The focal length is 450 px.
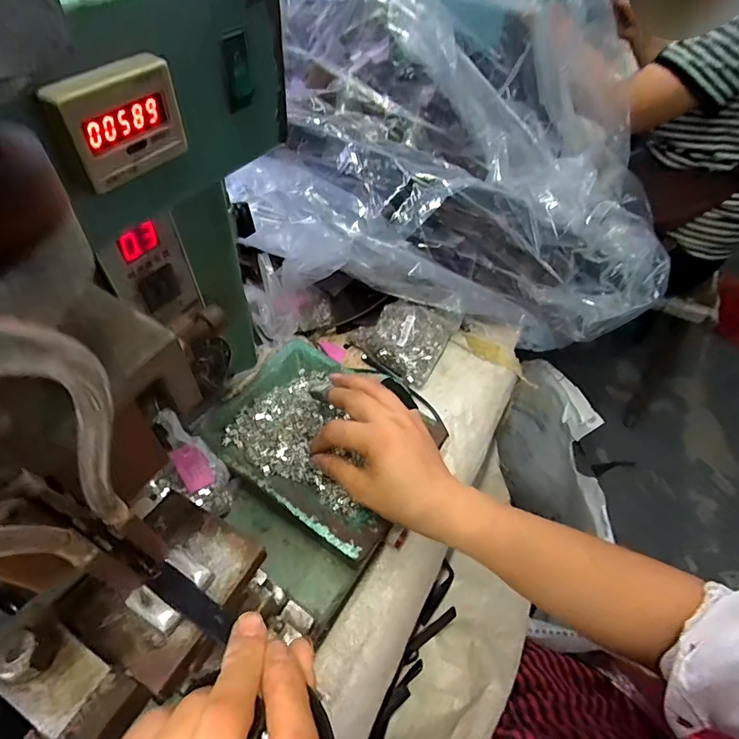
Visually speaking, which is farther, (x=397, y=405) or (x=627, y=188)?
(x=627, y=188)

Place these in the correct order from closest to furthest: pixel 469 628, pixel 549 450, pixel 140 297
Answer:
pixel 140 297
pixel 469 628
pixel 549 450

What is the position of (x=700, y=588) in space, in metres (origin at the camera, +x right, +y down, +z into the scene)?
(0.248, 0.164, 0.340)

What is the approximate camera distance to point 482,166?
681mm

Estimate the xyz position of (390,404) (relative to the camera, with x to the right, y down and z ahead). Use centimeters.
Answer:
(1.8, 3.1, 39.4)

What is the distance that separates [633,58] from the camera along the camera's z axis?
145.0 centimetres

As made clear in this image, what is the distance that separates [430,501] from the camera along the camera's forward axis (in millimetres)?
353

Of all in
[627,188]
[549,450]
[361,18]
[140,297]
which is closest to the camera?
[140,297]

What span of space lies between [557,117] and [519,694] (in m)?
1.078

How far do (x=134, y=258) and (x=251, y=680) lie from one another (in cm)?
23.1

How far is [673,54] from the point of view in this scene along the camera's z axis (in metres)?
1.260

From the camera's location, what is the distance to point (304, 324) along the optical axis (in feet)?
2.001

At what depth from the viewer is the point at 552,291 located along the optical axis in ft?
2.182

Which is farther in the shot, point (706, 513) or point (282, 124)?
point (706, 513)

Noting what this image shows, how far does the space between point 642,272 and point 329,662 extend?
114.5cm

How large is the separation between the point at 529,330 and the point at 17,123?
2.175 ft

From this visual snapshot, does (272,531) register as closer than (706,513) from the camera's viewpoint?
Yes

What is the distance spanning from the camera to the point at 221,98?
0.215 meters

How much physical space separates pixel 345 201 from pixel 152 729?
50.9cm

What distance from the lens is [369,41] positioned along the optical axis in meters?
0.611

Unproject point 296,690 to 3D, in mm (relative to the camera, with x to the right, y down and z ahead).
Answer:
(-29, 130, 184)

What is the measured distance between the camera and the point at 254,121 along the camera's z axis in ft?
0.786

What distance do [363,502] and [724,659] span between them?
0.241 metres
